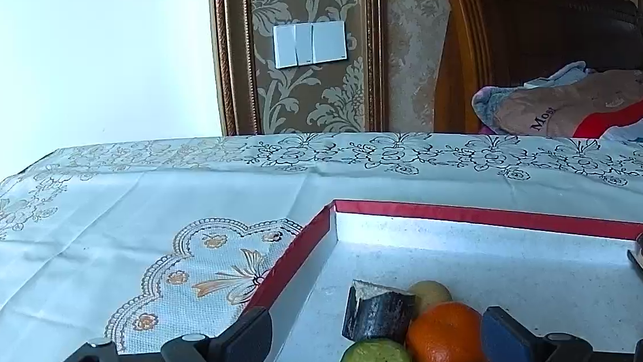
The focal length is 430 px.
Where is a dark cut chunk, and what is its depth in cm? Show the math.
Position in the image: (377, 314)
Edge pixels: (345, 309), (412, 320)
Size in the image = √((412 − 345)² + (320 − 309)²) = 68 px
Physical size ≈ 3.4 cm
Distance from the camera = focal length × physical size / size in the image = 430 × 3.4 / 68 = 21.5 cm
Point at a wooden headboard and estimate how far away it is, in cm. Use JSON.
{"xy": [531, 40], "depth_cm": 127.4}
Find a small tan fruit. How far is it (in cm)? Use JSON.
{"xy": [430, 293], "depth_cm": 24.0}
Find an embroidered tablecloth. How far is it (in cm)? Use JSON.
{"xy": [93, 242], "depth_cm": 33.0}
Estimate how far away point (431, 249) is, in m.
0.317
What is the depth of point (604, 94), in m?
1.232
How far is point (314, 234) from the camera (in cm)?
29.2
